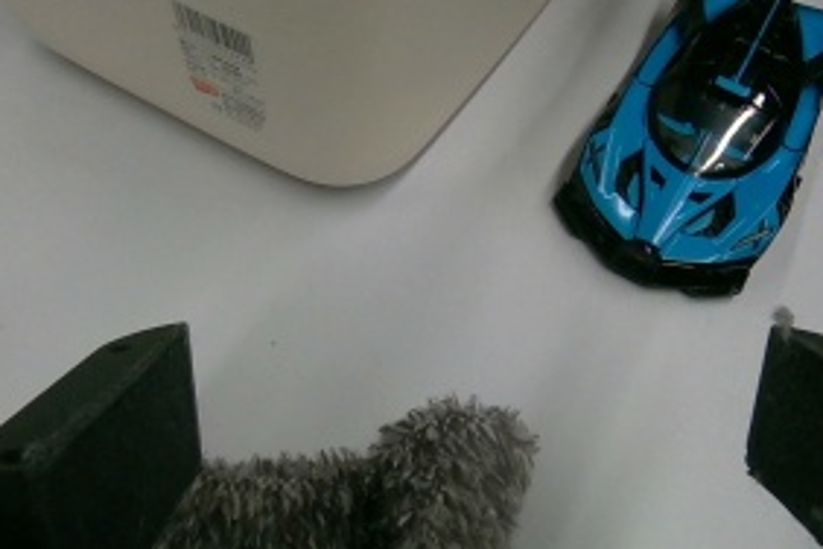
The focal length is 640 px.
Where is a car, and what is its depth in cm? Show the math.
Pixel: (678, 191)
Endpoints: (627, 76), (800, 162)
Size in the image = √((800 - 627)² + (162 - 76)²) = 193 px
True size ≈ 6.4 cm
Depth = focal length × true size / size in the image = 640 × 6.4 / 193 = 21.2 cm
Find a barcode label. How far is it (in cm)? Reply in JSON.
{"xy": [196, 24], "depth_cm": 17.2}
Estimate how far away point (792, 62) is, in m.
0.223
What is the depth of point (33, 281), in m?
0.194
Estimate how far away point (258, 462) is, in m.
0.130
